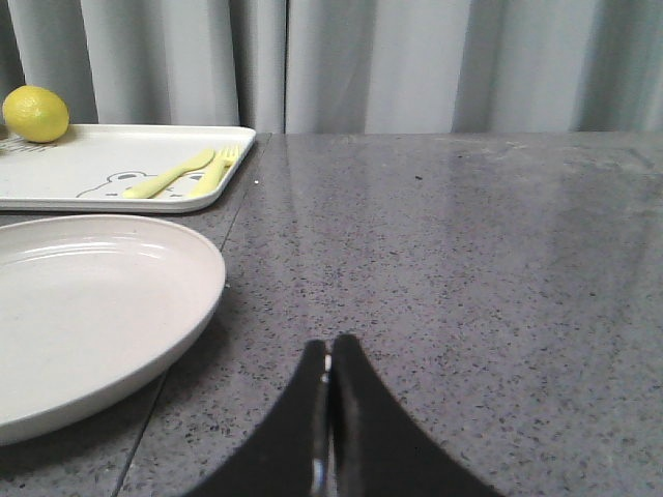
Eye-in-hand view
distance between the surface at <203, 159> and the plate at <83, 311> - 11 inches
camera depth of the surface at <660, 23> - 25 inches
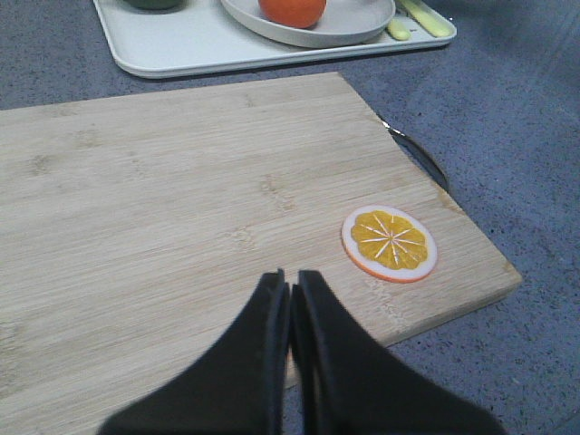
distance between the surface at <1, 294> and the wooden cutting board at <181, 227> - 4 inches
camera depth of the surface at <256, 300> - 4 inches
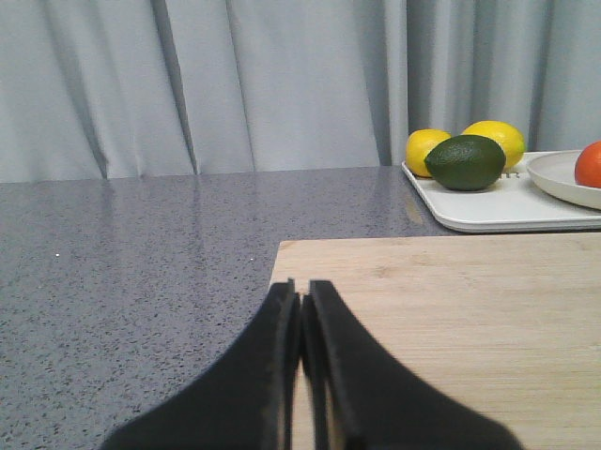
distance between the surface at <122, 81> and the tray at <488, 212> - 20 inches
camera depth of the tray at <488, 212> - 19 inches
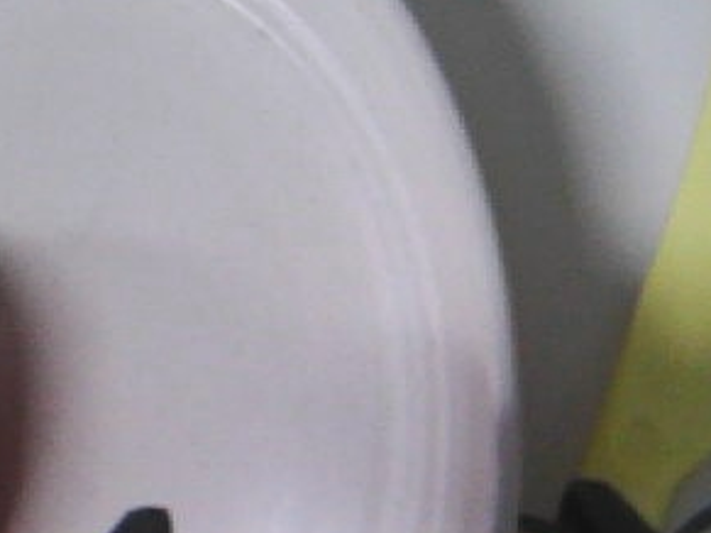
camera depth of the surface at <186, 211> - 8 inches
